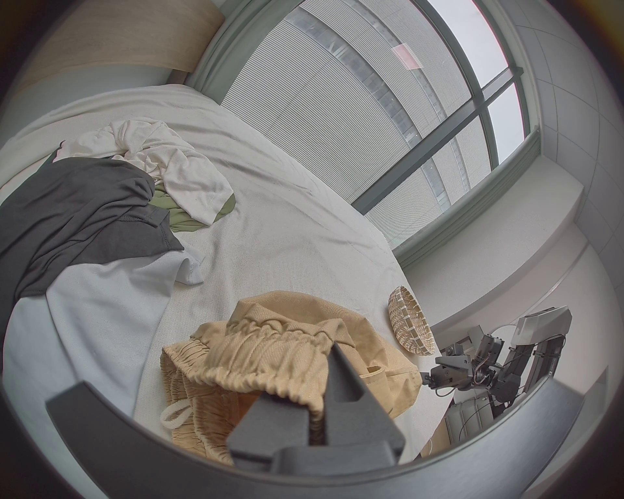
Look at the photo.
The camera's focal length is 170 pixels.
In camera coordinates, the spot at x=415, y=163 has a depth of 1.134 m.
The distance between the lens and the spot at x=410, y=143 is 1.135 m.
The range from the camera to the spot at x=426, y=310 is 1.565 m.
